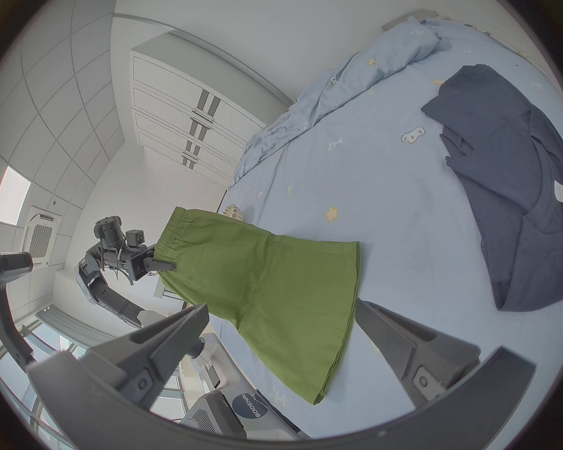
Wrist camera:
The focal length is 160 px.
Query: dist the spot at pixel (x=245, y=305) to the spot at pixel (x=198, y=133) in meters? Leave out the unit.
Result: 1.87
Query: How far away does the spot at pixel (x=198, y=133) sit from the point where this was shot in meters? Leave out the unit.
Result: 1.50
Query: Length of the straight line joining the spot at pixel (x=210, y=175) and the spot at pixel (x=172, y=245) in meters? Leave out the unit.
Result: 2.35
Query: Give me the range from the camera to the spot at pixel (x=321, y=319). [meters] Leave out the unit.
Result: 0.23
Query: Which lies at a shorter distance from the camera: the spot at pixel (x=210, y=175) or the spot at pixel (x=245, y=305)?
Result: spot at pixel (x=245, y=305)
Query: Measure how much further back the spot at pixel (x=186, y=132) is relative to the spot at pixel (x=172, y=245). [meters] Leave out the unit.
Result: 1.20
